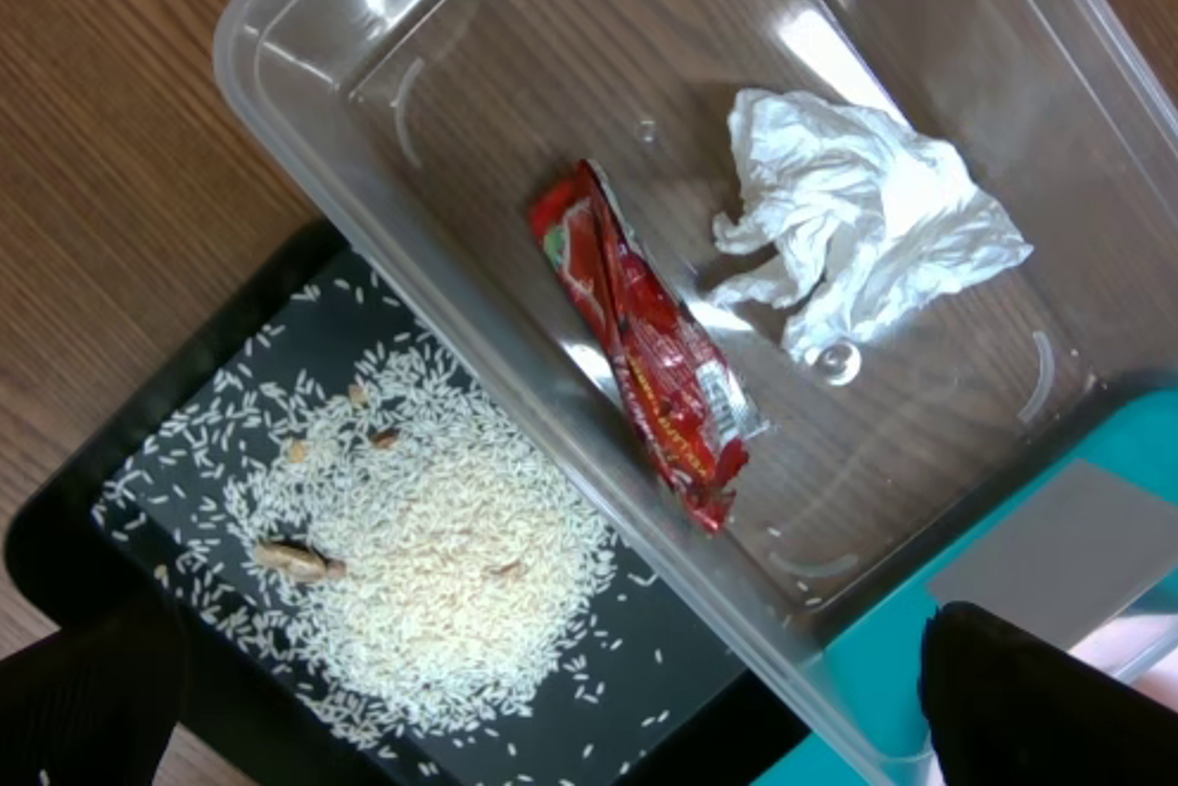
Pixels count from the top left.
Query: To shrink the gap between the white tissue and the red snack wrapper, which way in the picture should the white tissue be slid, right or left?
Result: left
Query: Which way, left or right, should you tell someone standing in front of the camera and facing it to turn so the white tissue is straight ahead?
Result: left
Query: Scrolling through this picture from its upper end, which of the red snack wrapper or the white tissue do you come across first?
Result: the white tissue
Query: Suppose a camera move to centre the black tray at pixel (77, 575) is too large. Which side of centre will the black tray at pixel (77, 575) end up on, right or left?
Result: right
